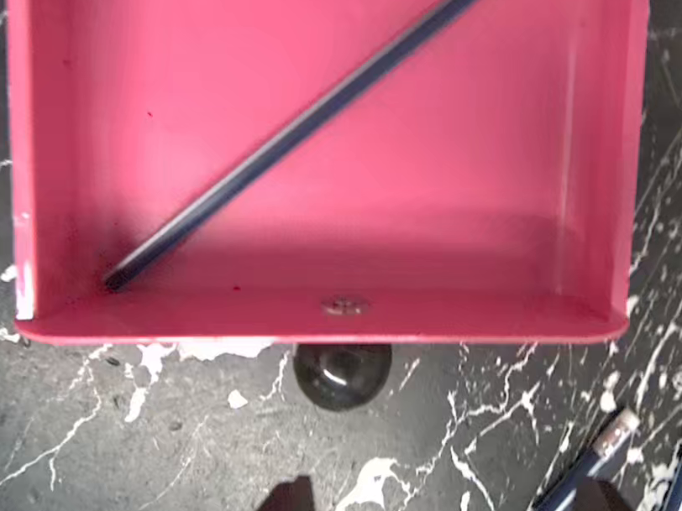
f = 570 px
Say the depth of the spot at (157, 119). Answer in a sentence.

I'd estimate 18.9 cm.

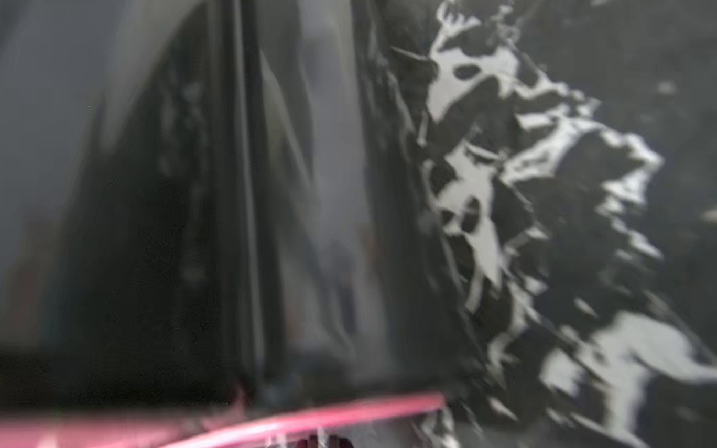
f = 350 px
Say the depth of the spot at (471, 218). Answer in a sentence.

I'd estimate 10.1 cm.

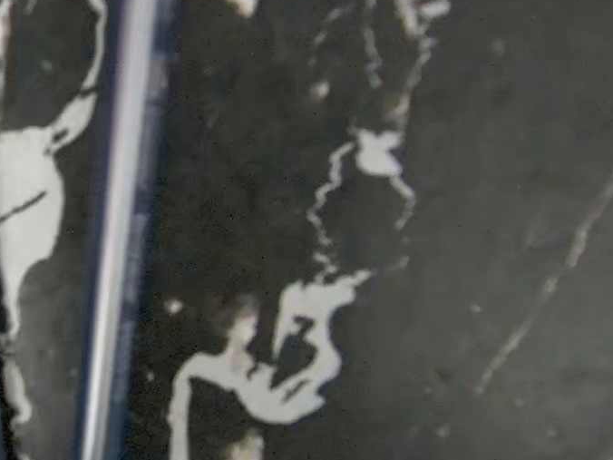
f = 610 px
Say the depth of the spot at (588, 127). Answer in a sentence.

I'd estimate 8.7 cm.

